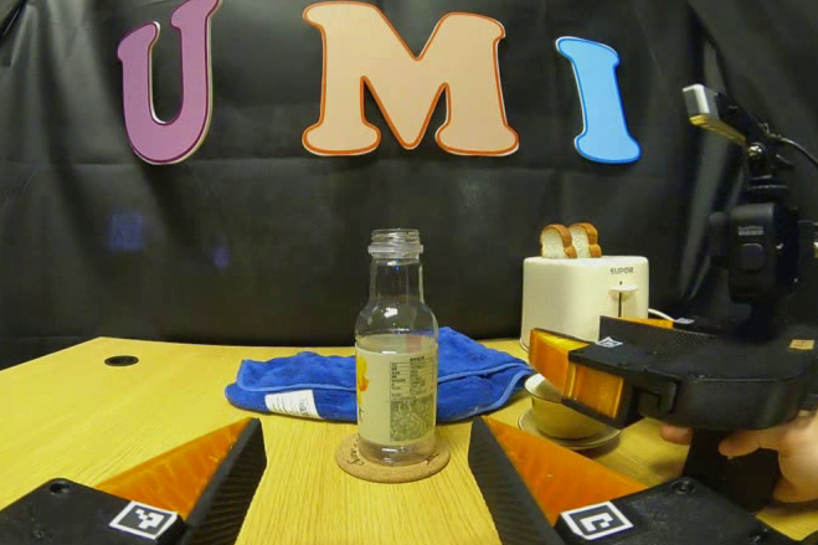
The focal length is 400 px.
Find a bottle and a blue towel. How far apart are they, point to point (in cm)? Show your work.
Bottle: at (395, 328), depth ≈ 25.4 cm
Blue towel: at (301, 384), depth ≈ 38.9 cm
Offset across the image ≈ 13.4 cm
Depth offset = 38.9 − 25.4 = 13.5 cm
Total distance = √(offset across the image² + depth offset²) = √(13.4² + 13.5²) = 19.0 cm
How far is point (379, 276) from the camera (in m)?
0.265
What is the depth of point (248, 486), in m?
0.113
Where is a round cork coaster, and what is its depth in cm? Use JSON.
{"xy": [366, 471], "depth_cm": 25.7}
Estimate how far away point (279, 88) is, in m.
0.565
